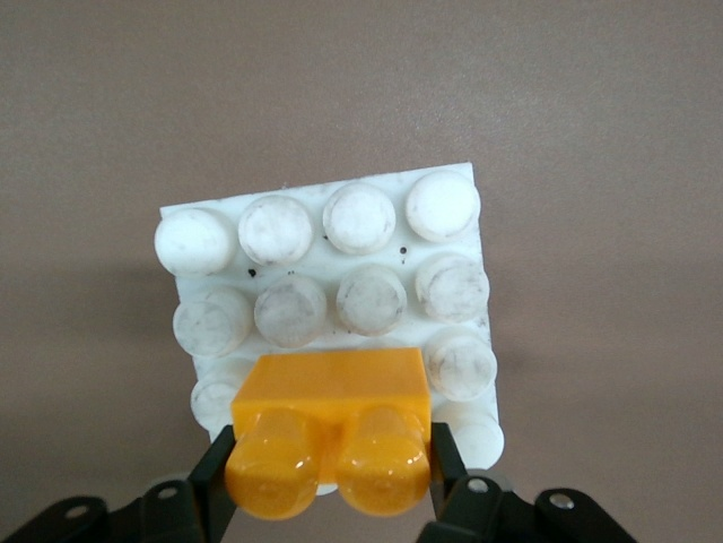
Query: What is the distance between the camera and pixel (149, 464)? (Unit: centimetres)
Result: Its depth is about 20.0 cm.
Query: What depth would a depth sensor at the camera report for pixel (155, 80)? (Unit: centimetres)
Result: It's roughly 17.2 cm from the lens.
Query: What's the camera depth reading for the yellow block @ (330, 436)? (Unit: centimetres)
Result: Close to 13.6 cm.
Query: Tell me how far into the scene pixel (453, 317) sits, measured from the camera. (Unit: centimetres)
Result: Around 16.7 cm.
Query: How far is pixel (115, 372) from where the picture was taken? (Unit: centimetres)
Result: The camera is 19.2 cm from pixel (115, 372).
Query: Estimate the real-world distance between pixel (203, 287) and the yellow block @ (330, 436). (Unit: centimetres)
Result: Looks like 8.3 cm.
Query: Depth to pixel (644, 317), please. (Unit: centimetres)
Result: Its depth is about 19.2 cm.
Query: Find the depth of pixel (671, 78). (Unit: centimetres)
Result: I'd say 17.6 cm.
